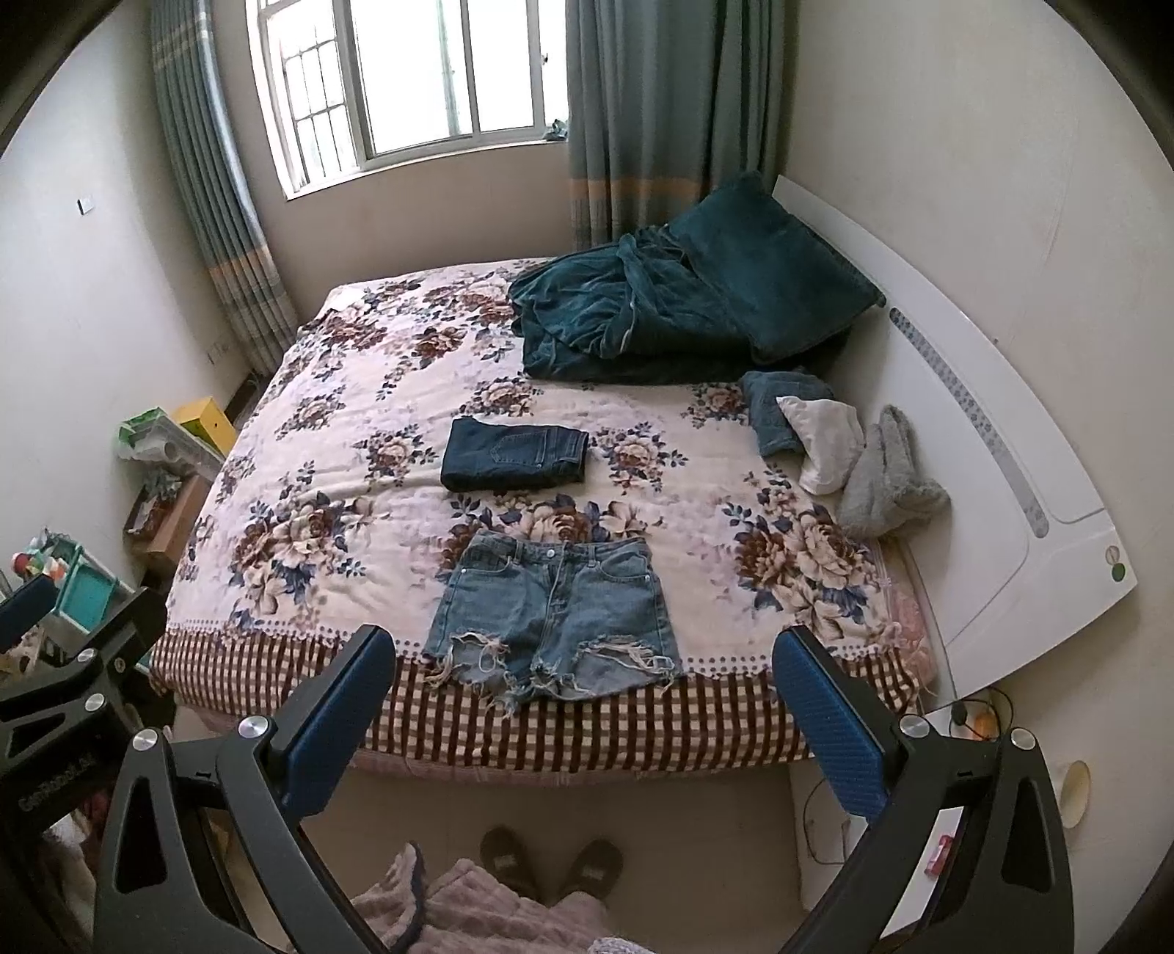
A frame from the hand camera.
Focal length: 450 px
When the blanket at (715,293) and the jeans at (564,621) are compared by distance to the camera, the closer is the jeans.
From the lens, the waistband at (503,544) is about 86.1cm away.
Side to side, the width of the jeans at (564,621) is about 42.8cm.
